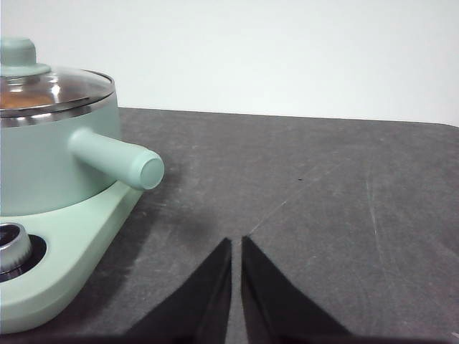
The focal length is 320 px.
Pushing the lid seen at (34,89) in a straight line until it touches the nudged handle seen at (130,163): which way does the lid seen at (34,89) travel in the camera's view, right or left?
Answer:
right
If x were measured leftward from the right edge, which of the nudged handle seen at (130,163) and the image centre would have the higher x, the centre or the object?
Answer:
the object
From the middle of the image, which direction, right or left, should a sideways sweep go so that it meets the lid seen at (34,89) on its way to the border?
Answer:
left
